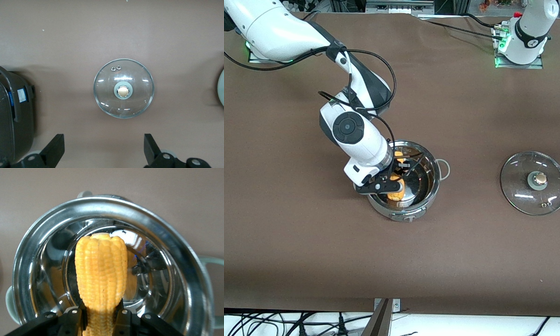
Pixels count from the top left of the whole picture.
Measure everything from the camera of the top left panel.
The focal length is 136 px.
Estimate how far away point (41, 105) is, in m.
0.571
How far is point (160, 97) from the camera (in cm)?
53.8
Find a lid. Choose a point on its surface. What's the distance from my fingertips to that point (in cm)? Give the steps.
Where the fingertips would meet: pixel (104, 136), depth ~ 16.4 cm
Lid: pixel (123, 88), depth ~ 51.3 cm
Forward = object depth - fingertip depth = 51.3 - 16.4 = 34.9 cm
Right of the fingertips ~ 5.0 cm
Down from the fingertips ~ -5.1 cm
Straight-line distance = sqrt(forward**2 + right**2 + down**2) = sqrt(34.9**2 + 5.0**2 + (-5.1)**2) = 35.6 cm
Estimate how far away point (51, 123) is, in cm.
58.1
